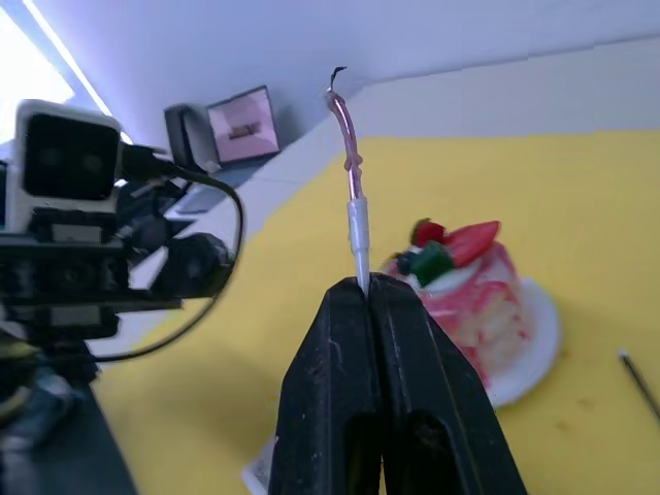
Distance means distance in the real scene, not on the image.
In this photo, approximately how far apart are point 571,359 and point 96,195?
0.280 meters

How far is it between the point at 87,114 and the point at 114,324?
0.349ft

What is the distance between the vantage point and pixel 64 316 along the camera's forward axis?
0.193m

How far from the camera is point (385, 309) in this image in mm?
76

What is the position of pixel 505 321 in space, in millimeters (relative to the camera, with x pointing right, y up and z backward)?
(98, -41, -222)

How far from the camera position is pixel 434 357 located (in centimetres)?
6.6

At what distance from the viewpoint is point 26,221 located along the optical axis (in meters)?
0.189

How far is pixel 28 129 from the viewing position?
180 mm

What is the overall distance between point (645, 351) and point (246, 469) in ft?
0.827

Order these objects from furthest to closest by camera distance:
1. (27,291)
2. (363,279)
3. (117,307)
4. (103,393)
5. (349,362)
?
(103,393) → (117,307) → (27,291) → (363,279) → (349,362)

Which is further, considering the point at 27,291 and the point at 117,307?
the point at 117,307

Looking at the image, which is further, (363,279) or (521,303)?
(521,303)

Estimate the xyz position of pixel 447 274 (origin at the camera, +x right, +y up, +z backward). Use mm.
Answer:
(66, -15, -222)

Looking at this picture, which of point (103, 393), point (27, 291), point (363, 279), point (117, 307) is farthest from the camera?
point (103, 393)

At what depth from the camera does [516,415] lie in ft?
0.749

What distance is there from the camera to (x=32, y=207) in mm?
189

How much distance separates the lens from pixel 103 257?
0.656ft

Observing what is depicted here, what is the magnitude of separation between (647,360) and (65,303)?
30.1 cm

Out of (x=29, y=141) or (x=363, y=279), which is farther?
(x=29, y=141)

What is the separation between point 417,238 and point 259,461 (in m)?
0.180

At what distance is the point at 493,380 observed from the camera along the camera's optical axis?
9.10 inches

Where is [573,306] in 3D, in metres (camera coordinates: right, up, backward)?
(0.163, -0.039, -0.264)

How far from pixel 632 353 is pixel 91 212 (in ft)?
0.990
